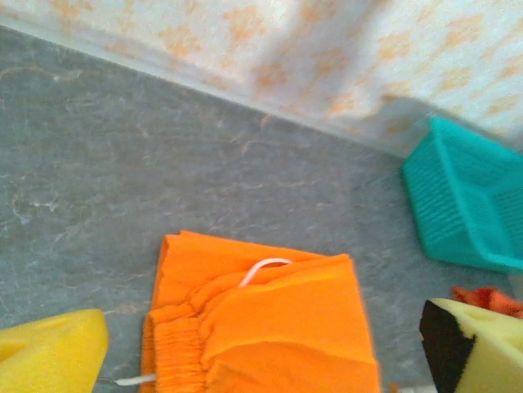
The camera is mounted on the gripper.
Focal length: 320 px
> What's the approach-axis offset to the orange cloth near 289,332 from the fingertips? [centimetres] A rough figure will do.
16 cm
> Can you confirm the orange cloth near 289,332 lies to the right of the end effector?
yes
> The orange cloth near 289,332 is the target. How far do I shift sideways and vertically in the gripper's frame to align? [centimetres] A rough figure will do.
3 cm to the right, 18 cm down
